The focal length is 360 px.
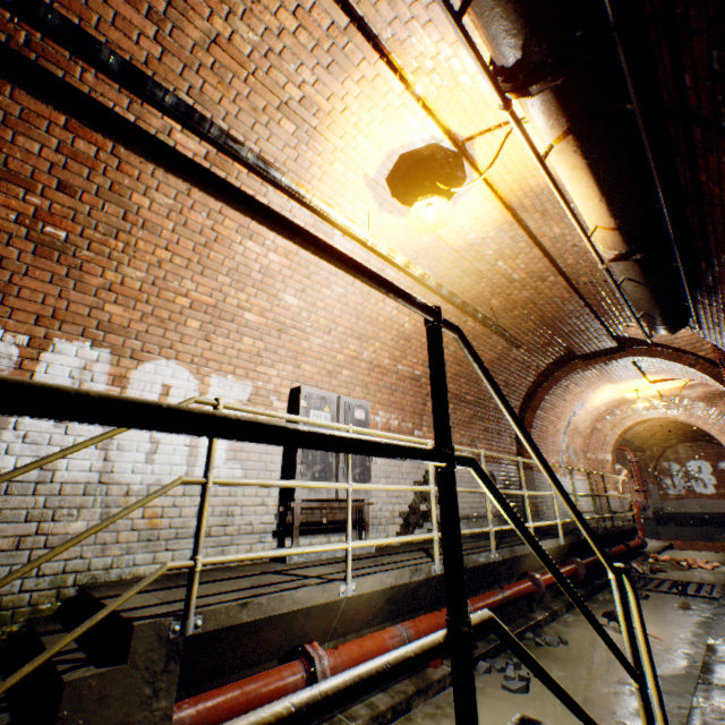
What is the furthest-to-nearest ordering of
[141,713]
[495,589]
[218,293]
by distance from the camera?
[495,589] → [218,293] → [141,713]

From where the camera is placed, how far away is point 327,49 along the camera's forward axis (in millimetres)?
2713

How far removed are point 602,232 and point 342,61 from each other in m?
2.46

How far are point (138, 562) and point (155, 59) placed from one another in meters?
4.05

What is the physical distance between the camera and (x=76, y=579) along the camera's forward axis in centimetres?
279

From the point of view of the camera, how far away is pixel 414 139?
3398 millimetres

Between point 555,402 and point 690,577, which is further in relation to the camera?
point 555,402

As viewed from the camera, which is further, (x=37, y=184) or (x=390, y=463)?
(x=390, y=463)

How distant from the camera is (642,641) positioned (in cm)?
216

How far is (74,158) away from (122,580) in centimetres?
344

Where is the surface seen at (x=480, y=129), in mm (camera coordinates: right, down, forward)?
(1101, -2165, 3371)

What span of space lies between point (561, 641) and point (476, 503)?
2938mm

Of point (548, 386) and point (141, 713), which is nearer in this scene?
point (141, 713)

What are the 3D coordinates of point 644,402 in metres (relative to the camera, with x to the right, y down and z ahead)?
(8.32, 1.19, 10.71)

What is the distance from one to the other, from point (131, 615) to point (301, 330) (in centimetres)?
328

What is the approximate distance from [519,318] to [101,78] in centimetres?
657

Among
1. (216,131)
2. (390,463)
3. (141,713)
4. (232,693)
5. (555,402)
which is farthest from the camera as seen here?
(555,402)

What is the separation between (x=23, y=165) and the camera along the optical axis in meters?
2.80

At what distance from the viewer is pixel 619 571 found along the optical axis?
209cm

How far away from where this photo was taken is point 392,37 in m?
2.72

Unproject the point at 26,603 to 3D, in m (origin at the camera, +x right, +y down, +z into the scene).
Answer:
(-2.39, 1.71, 2.58)

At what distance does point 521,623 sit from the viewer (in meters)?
4.59

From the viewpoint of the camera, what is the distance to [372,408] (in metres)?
5.61
